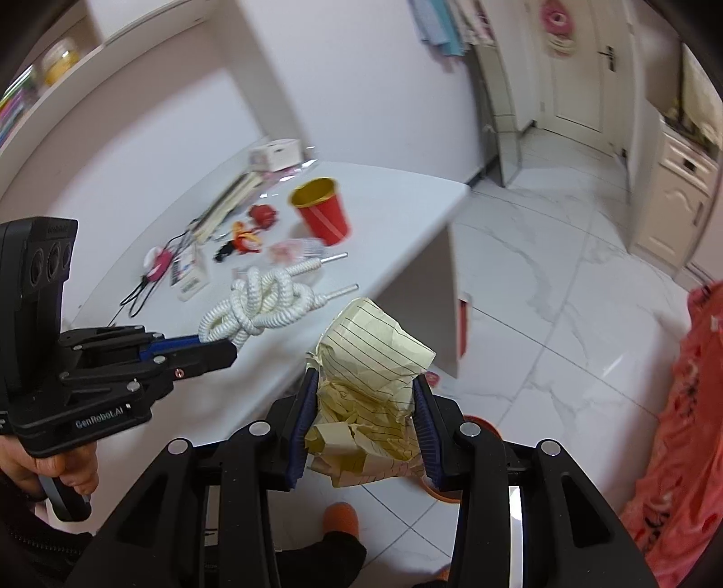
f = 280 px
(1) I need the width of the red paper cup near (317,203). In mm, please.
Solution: Just about 53 millimeters.
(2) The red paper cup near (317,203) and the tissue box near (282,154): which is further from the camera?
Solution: The tissue box is further.
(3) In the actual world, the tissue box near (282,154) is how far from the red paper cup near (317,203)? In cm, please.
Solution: About 36.7 centimeters apart.
